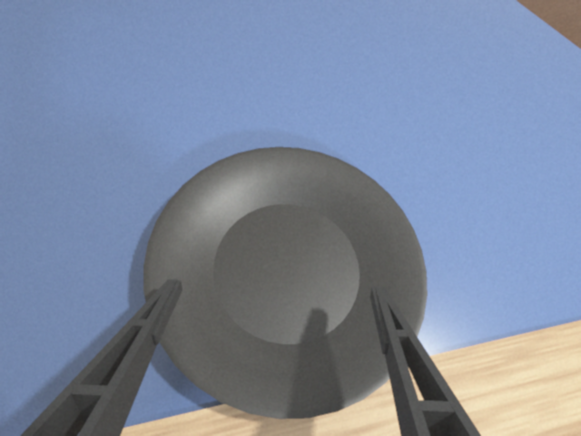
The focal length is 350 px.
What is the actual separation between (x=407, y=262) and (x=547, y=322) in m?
0.092

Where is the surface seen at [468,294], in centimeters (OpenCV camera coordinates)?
(10.3, 4.4, 20.2)

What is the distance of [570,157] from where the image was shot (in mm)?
264

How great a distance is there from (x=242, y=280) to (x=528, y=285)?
0.555 ft

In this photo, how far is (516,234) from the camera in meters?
0.225

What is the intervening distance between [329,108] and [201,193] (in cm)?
12.2

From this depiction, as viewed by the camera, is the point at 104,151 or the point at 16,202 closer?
the point at 16,202

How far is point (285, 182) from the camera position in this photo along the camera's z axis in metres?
0.210

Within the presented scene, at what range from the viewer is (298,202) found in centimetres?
21.1

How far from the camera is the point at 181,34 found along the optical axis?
0.920 ft

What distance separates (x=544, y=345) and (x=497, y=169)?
0.120 m

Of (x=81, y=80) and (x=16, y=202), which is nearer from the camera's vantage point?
(x=16, y=202)

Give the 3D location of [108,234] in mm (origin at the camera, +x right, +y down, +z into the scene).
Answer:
(-101, 9, 195)

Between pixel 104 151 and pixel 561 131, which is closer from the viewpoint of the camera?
pixel 104 151

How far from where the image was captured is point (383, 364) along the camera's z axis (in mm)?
160

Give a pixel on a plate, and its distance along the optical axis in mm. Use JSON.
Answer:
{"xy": [283, 280], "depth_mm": 188}

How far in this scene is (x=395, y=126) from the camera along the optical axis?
25.9cm

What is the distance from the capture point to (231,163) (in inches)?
7.99
